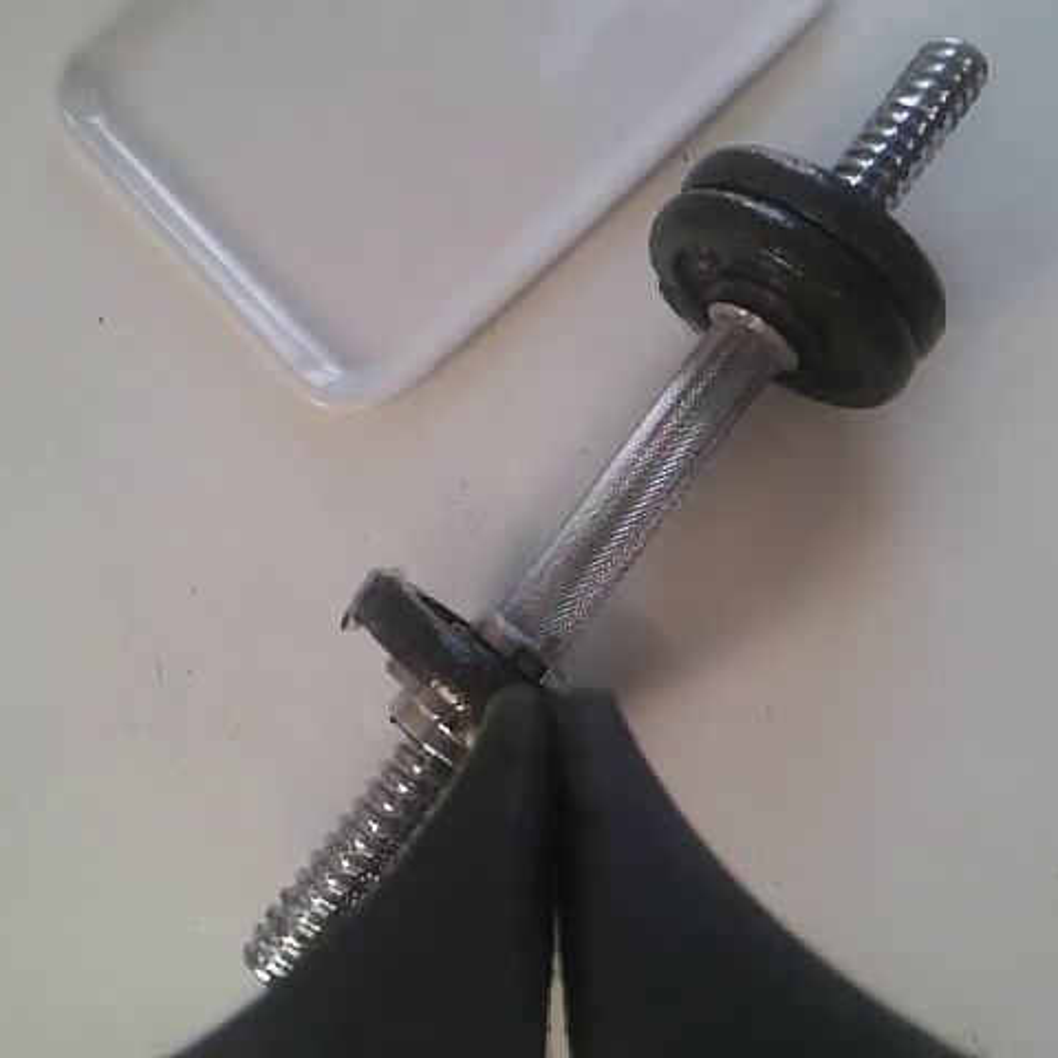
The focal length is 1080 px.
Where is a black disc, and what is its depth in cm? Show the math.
Pixel: (752, 254)
Edges: (662, 212), (909, 378)
Apparent size = sqrt((909 - 662)**2 + (378 - 212)**2) = 298 px
Real size ~ 8.8 cm
Depth = focal length * real size / apparent size = 1080 * 8.8 / 298 = 31.9 cm
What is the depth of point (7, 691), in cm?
37.8
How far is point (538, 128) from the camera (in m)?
0.412
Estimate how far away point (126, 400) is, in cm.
40.5
